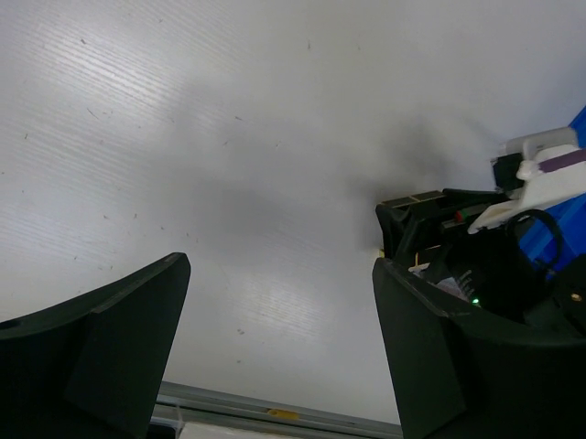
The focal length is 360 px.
**what depth is the spot at pixel column 136, row 251 at
Round it.**
Around 35 centimeters.

**At what distance from the camera does the spot at pixel column 452, row 69 appear? Round it.**
Around 39 centimeters.

**What's nearer the camera in this picture, the spot at pixel column 537, row 80 or the spot at pixel column 138, row 253?**
The spot at pixel column 138, row 253.

**What's the z-distance of the spot at pixel column 327, row 153 from the camera? Round it.**
Around 38 centimeters.

**Check whether the distance from the camera to the spot at pixel column 428, row 400 is below 7 centimeters. Write 1 for yes and 0 for no.**
0

**is the spot at pixel column 423, row 297 further away than 6 centimeters from cam
Write 1 for yes and 0 for no.**
1

**In the actual world, the spot at pixel column 452, row 69 is how far from the spot at pixel column 136, row 251? Round it.**
Around 38 centimeters.

